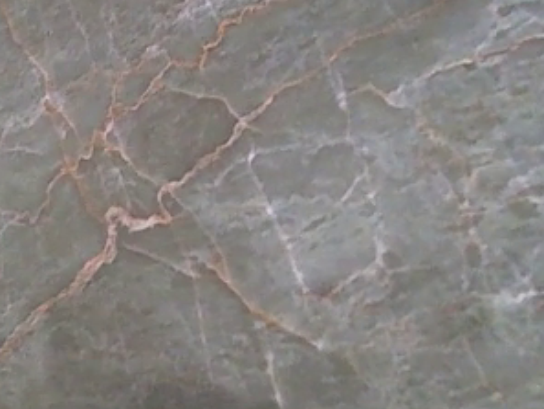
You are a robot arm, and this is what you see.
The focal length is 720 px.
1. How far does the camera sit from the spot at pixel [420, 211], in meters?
In camera coordinates, the spot at pixel [420, 211] has a depth of 0.095 meters.
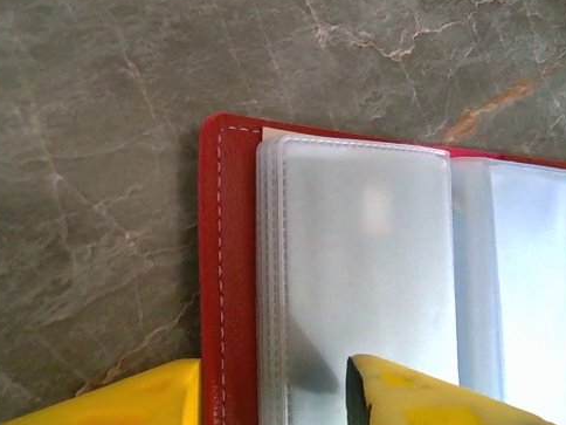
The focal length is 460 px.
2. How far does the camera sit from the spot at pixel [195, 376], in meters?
In camera coordinates, the spot at pixel [195, 376] has a depth of 0.083 meters.
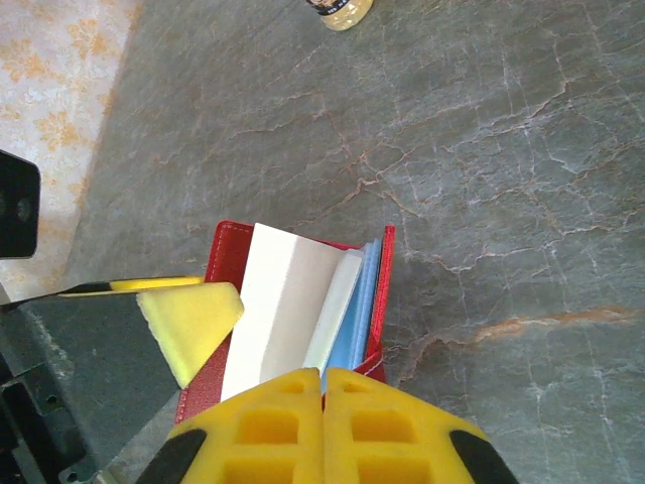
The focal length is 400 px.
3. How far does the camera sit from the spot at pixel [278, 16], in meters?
In camera coordinates, the spot at pixel [278, 16] has a depth of 0.318 meters.
